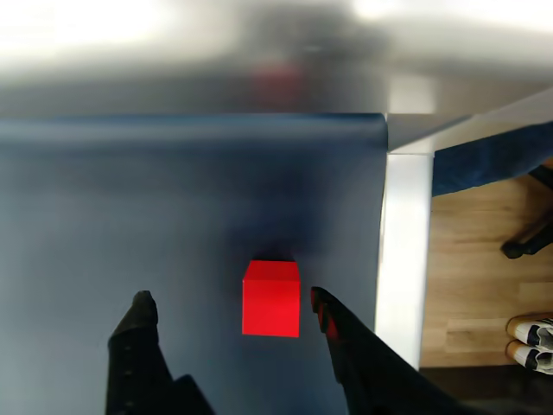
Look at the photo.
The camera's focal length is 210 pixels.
The actual distance between pixel (123, 293) and pixel (160, 296) is close to 0.03 m.
The distance between the lens and pixel (123, 293) is 0.18 m.
The actual distance between pixel (158, 296) and pixel (139, 284) is close to 0.02 m.
